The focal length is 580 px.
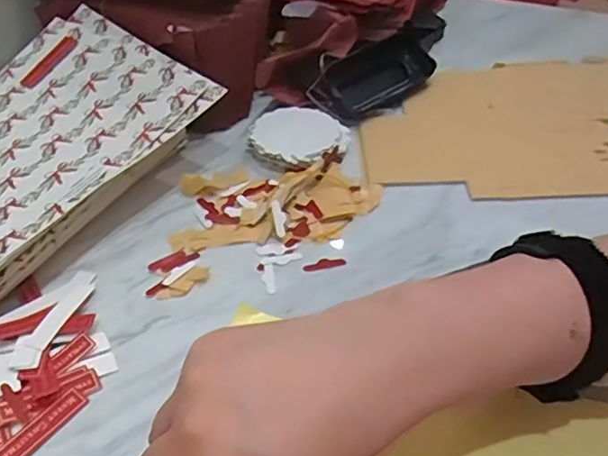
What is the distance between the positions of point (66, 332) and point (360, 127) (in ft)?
0.975

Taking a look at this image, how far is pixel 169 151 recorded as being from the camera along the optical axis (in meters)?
0.486

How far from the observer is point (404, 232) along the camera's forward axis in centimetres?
42.5

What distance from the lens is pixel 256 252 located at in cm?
40.8

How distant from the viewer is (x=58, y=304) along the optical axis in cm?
36.4

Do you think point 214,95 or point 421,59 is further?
point 421,59

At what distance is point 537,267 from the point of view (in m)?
0.274

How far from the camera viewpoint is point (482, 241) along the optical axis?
0.419 metres

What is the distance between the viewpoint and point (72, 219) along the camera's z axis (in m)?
0.404

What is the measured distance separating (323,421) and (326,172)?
0.873ft

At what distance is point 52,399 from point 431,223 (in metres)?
0.279

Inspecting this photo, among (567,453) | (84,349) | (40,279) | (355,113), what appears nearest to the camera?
(567,453)

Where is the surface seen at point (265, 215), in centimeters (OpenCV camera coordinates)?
(-2.9, -0.9, 42.4)

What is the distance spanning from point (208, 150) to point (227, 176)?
4.0cm

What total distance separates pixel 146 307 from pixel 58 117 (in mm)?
175

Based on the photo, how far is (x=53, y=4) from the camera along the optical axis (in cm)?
52.8

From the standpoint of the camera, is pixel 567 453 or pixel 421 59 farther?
pixel 421 59

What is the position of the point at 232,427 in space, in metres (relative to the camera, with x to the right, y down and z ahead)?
(-0.026, 0.074, 0.209)

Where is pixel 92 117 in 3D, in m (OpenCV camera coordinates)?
(-0.161, -0.084, 0.433)

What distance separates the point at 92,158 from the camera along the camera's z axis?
0.406 m

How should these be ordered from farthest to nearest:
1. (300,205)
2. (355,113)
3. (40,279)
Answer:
(355,113), (300,205), (40,279)

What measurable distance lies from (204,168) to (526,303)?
0.296m
